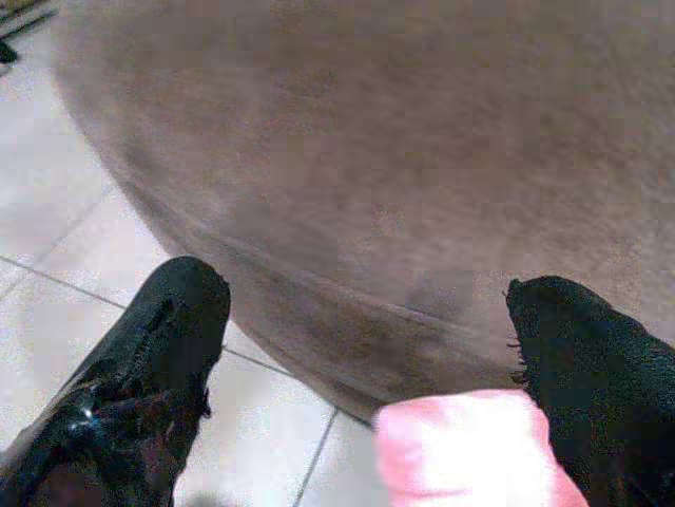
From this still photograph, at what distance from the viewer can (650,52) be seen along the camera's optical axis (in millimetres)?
179

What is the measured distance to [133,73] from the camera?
0.248m

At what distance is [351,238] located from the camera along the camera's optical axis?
173 mm

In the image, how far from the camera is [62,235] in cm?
75.9

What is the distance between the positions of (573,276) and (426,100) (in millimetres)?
92

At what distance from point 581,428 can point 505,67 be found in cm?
16.0

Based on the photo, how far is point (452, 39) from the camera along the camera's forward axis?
19.9cm

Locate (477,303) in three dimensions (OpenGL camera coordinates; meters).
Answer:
(0.051, -0.020, -0.155)

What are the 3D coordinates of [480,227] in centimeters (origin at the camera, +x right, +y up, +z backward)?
(5.3, 0.8, -15.9)

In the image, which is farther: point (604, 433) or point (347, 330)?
point (347, 330)

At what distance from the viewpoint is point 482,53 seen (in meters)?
0.192

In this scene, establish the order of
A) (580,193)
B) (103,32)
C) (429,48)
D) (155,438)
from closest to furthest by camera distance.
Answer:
(155,438) → (580,193) → (429,48) → (103,32)

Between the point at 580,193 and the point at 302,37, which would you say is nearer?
the point at 580,193

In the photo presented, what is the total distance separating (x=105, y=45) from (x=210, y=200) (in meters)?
0.150

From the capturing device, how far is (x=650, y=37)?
18.2 centimetres

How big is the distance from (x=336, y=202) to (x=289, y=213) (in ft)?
0.072

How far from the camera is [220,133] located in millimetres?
208

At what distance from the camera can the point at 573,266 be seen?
0.149 meters

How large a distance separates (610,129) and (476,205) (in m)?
0.060

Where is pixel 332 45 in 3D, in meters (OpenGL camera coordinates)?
(-0.002, 0.100, -0.211)

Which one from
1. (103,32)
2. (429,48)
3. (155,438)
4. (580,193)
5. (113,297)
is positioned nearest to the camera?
(155,438)

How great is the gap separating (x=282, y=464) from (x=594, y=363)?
17.75 inches
